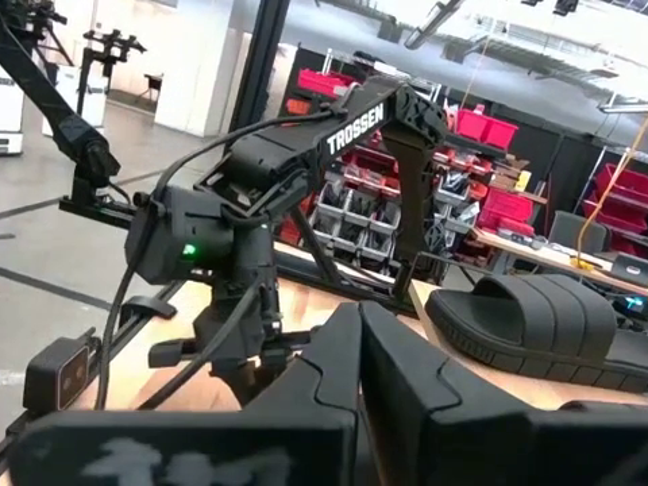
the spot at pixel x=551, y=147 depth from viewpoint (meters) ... 4.30
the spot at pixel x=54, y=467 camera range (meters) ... 0.03
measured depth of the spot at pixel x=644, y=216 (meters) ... 4.01
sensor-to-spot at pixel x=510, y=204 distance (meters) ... 2.36
